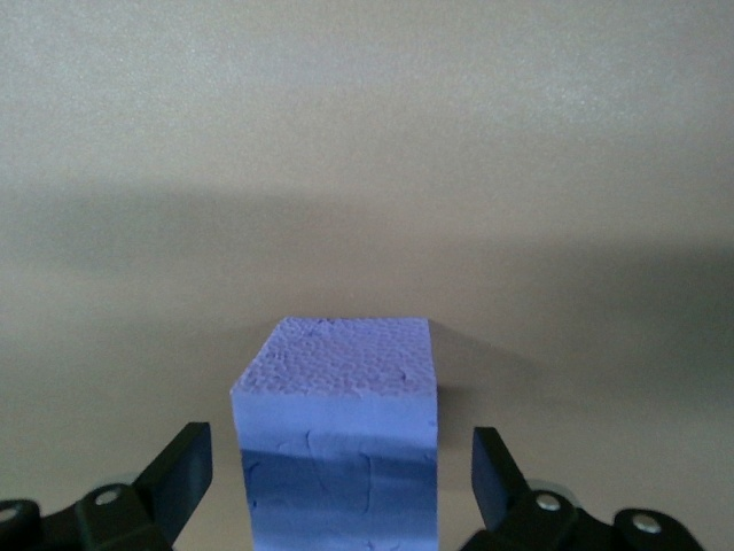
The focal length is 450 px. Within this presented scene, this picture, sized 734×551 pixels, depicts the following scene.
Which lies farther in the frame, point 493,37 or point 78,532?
point 493,37

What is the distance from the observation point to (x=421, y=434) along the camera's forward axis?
0.12 m

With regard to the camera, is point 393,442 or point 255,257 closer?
point 393,442

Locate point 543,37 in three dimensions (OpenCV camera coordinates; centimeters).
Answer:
(5.8, -8.1, 14.7)

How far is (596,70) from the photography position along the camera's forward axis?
0.487 ft

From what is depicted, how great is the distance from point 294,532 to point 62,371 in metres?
0.13

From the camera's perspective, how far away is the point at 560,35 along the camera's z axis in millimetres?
147

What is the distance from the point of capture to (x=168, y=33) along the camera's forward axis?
0.509 feet

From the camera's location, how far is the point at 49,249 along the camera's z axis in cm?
17.9

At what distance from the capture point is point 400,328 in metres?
0.16

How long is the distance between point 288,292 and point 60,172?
0.10 meters

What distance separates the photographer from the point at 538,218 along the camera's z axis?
162mm

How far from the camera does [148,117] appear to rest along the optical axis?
0.16 m

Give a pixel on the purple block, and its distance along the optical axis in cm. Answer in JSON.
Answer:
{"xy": [337, 443], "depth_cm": 12.3}

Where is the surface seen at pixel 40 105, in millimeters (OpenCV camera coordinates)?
(-123, -65, 164)

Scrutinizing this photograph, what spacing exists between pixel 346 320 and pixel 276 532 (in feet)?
0.25

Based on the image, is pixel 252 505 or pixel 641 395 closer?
pixel 252 505

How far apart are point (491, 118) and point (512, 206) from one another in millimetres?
32
